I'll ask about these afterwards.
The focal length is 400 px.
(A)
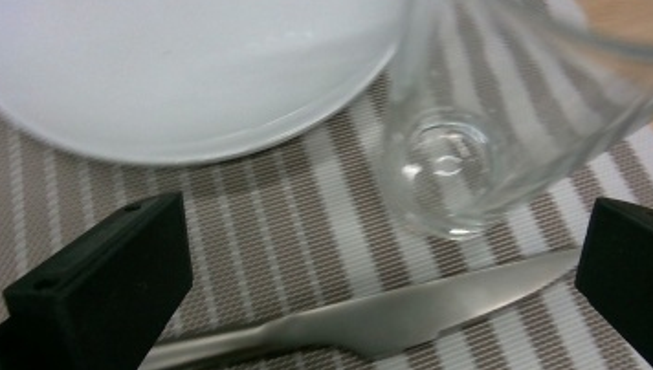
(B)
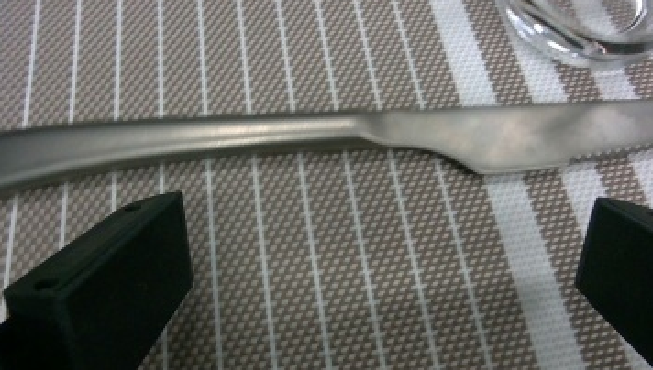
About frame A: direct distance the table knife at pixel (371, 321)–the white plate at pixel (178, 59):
13.8 cm
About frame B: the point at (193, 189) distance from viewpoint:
11.1 cm
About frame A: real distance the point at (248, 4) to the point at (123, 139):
8.9 cm
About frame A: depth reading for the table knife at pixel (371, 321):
13.9 cm
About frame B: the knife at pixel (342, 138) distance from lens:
11.1 cm
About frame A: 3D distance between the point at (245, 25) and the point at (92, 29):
6.8 cm
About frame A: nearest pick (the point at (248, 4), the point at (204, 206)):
The point at (204, 206)
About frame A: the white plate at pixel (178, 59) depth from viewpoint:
18.0 cm
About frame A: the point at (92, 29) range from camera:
18.6 cm
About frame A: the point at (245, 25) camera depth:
18.8 cm
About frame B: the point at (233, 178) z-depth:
11.2 cm
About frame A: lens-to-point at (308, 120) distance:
14.9 cm
